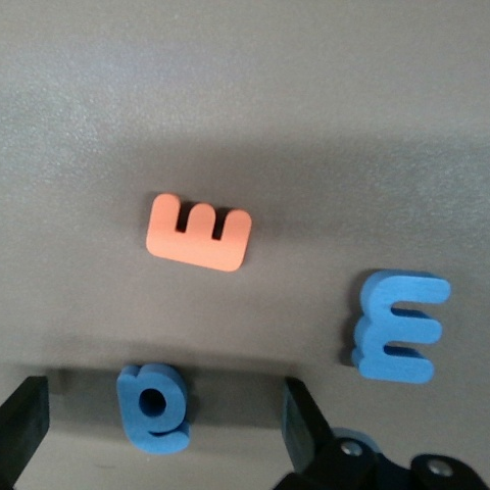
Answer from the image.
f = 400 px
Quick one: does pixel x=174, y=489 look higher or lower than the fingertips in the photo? Pixel x=174, y=489 is lower in the photo.
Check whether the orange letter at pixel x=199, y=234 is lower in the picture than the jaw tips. No.
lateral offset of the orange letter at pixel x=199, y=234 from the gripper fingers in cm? Centering the tool tip on the orange letter at pixel x=199, y=234 calls for a sideways translation of 1.3 cm to the right.
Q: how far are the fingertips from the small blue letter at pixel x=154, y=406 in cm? Distance from the claw tips to the small blue letter at pixel x=154, y=406 is estimated at 1.9 cm.
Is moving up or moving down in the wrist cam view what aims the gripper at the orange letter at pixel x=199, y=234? To point straight at the orange letter at pixel x=199, y=234, the robot's hand shifts in its camera picture up.
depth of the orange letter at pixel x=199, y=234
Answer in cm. The distance from the camera to the orange letter at pixel x=199, y=234 is 12.7 cm.
